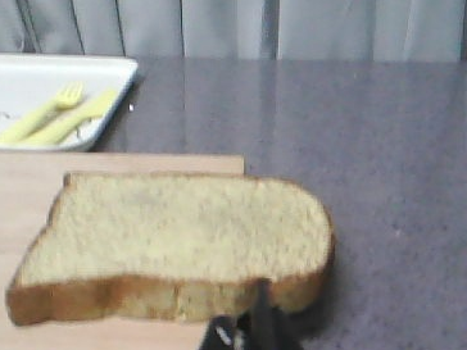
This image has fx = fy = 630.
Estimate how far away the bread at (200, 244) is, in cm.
28.8
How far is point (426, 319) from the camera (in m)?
0.295
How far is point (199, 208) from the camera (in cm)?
32.2
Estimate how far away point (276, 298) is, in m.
0.267
